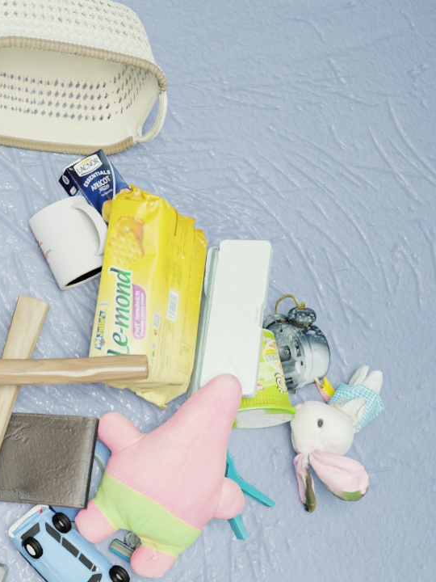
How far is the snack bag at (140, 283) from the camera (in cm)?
86.6
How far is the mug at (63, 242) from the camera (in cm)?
88.1
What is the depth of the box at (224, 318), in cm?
91.2
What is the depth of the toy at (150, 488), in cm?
81.9
